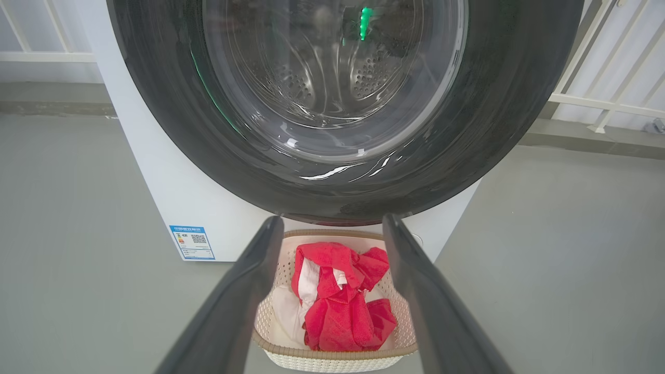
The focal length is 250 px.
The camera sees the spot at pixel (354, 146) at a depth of 41.9 centimetres.
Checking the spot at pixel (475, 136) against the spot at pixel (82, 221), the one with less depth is the spot at pixel (475, 136).
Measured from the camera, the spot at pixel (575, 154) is 132.0 centimetres away.
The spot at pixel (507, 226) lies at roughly 81.1 centimetres from the camera.
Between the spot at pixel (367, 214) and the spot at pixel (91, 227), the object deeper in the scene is the spot at pixel (91, 227).
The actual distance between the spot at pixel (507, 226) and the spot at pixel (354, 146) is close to 68.3 centimetres.
